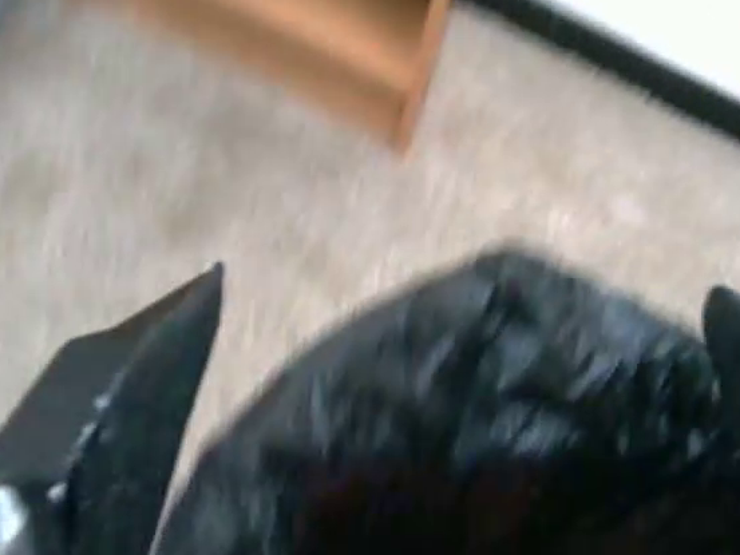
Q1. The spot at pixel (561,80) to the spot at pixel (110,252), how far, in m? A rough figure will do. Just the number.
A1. 0.62

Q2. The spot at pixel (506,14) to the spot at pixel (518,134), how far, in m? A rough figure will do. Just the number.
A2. 0.19

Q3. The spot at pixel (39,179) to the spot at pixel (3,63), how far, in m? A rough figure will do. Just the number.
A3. 0.13

